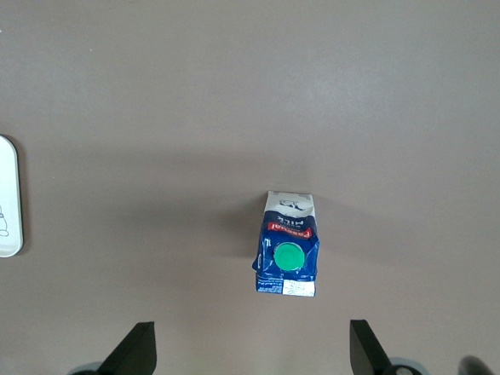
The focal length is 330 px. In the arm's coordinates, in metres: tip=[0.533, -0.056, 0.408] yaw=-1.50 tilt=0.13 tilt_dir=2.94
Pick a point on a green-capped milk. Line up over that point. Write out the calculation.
Green-capped milk: pixel (286, 254)
Where the gripper would land: (274, 183)
Offset right in the picture ≈ 0.019 m
Offset up in the picture ≈ -0.046 m
Picture right, in the arm's axes = (cos(yaw), sin(yaw)) = (cos(-1.50), sin(-1.50)) = (0.071, -0.997)
Picture up, in the arm's axes = (-sin(yaw), cos(yaw)) = (0.997, 0.071)
Move = offset right × picture right + offset up × picture up = 0.019 × (0.071, -0.997) + (-0.046) × (0.997, 0.071) = (-0.045, -0.022) m
Goal = tip + move = (0.533, -0.056) + (-0.045, -0.022) = (0.488, -0.078) m
Distance to move = √((-0.045)² + (-0.022)²) = 0.050 m
Already lined up (within 0.02 m)? 0.050 ≥ 0.02, so no
